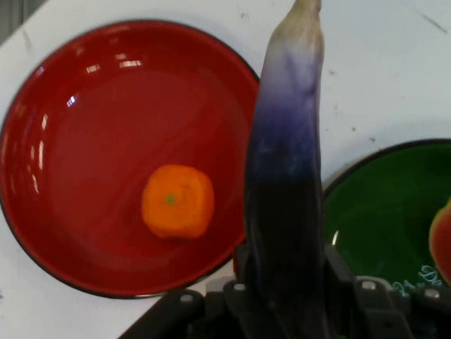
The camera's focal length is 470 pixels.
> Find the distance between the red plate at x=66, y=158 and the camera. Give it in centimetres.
44.3 cm
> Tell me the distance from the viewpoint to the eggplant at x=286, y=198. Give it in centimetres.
15.0 cm
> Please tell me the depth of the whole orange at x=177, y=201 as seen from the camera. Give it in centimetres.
37.5 cm
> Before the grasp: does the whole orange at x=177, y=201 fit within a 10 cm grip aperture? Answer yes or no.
yes
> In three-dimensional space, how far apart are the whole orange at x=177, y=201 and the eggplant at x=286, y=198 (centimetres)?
22.9 cm
